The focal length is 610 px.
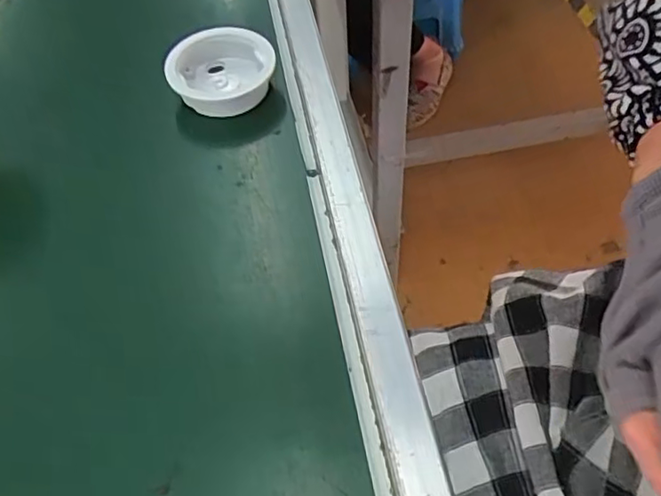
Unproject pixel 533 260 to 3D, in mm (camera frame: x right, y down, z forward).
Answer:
(429, 27, 1291)

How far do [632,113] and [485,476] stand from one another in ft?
0.848

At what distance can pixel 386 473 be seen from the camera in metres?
0.269

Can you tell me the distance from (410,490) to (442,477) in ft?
0.049

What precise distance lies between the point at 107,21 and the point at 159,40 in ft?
0.180

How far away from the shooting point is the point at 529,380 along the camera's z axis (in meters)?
0.406

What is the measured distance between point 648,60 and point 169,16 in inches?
19.26

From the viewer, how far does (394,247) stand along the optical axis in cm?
108.1

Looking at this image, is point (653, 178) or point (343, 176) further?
point (343, 176)

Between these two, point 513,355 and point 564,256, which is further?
point 564,256

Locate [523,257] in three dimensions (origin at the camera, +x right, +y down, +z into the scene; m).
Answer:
(0.409, 0.020, 1.292)

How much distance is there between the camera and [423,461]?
0.259 meters

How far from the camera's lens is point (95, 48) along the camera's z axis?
2.271ft

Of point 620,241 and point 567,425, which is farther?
point 620,241

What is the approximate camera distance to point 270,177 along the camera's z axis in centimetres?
37.4

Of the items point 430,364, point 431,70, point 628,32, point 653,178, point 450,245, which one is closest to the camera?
point 653,178

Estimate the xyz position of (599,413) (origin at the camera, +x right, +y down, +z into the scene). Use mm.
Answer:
(168, 104, 382)

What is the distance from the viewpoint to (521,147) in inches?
51.57

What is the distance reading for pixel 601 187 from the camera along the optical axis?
1330 mm

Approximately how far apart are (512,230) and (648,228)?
1093 mm

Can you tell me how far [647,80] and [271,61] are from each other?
22.8 cm

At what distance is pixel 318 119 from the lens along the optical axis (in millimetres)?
385

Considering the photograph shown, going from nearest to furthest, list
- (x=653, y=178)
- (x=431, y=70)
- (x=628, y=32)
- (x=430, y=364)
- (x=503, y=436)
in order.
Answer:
(x=653, y=178) < (x=628, y=32) < (x=503, y=436) < (x=430, y=364) < (x=431, y=70)
